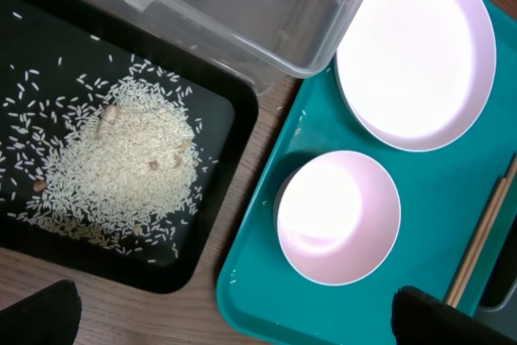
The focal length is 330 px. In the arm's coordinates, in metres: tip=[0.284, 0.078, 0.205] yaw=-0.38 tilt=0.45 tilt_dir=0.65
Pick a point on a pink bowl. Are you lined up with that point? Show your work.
Pink bowl: at (339, 200)
Where the gripper would land: (180, 202)
Error right in the picture ≈ 0.155 m
Error up in the picture ≈ 0.000 m
Picture right, in the arm's axes = (cos(yaw), sin(yaw)) = (cos(-0.38), sin(-0.38)) = (0.929, -0.371)
Picture up, in the arm's axes = (-sin(yaw), cos(yaw)) = (0.371, 0.929)
Move = error right × picture right + error up × picture up = 0.155 × (0.929, -0.371) + 0.000 × (0.371, 0.929) = (0.144, -0.058) m
New position = tip + move = (0.284, 0.078) + (0.144, -0.058) = (0.428, 0.020) m
Length of the move = √(0.144² + (-0.058)²) = 0.155 m
Lined up (within 0.02 m)? 0.155 ≥ 0.02, so no
